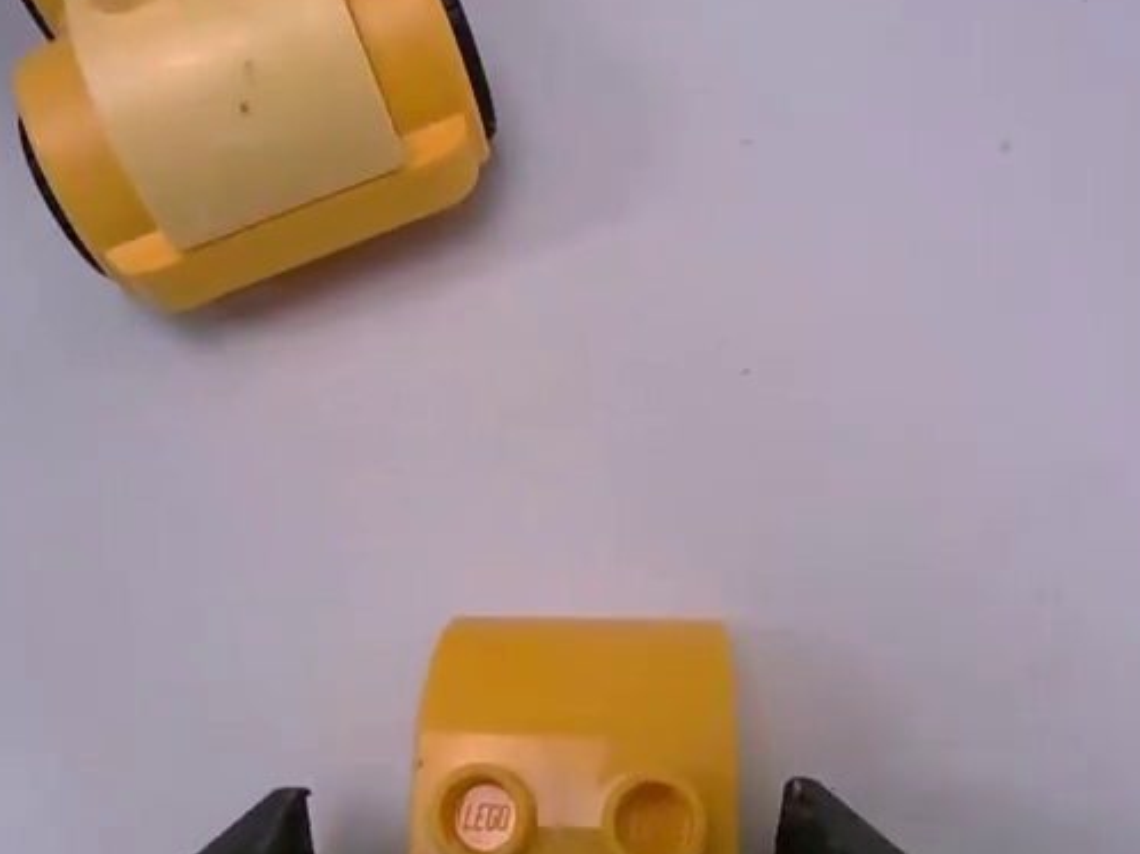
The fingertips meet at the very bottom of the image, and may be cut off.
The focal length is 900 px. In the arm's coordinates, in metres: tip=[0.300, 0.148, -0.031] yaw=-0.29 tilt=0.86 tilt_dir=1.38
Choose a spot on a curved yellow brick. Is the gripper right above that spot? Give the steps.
Curved yellow brick: at (573, 738)
Where the gripper would land: (547, 836)
Offset right in the picture ≈ 0.004 m
Offset up in the picture ≈ 0.008 m
Picture right, in the arm's axes = (cos(yaw), sin(yaw)) = (cos(-0.29), sin(-0.29)) = (0.958, -0.286)
Picture up, in the arm's axes = (-sin(yaw), cos(yaw)) = (0.286, 0.958)
Move = offset right × picture right + offset up × picture up = 0.004 × (0.958, -0.286) + 0.008 × (0.286, 0.958) = (0.006, 0.007) m
Goal = tip + move = (0.300, 0.148) + (0.006, 0.007) = (0.306, 0.155) m
Length of the move = √(0.006² + 0.007²) = 0.009 m
Lined up (within 0.02 m)? 0.009 < 0.02, so yes
